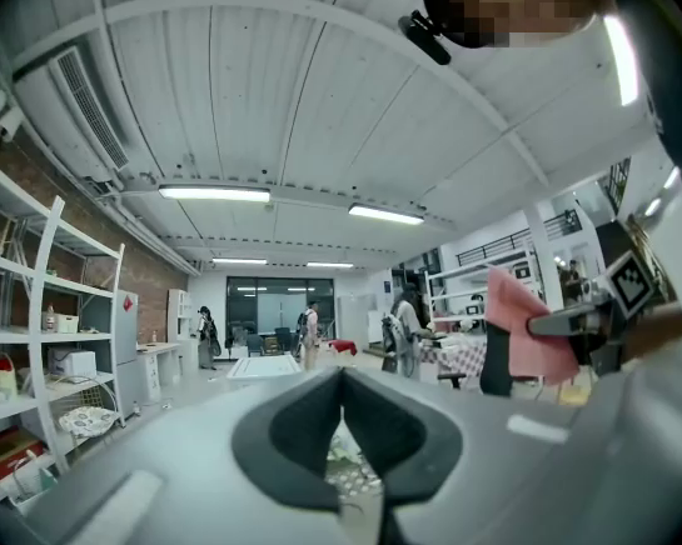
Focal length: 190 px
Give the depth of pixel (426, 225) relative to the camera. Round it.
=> 129 inches.
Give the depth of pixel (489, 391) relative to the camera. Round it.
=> 40 inches.
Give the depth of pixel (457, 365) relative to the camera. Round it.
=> 63 inches.
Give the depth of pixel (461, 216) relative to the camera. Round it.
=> 130 inches.
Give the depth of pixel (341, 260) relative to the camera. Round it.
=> 187 inches.
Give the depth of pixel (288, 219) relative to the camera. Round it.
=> 123 inches.
